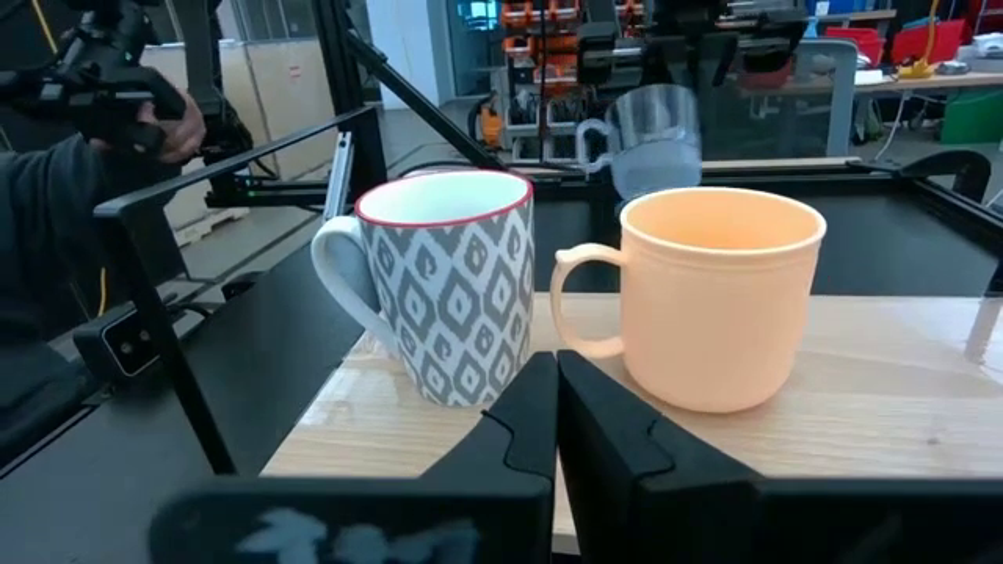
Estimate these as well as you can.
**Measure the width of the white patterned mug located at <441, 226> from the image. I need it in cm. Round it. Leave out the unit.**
11

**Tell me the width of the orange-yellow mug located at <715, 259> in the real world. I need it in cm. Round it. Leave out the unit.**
11

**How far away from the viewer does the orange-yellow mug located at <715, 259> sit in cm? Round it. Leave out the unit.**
20

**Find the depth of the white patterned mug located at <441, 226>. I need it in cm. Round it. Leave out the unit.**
21

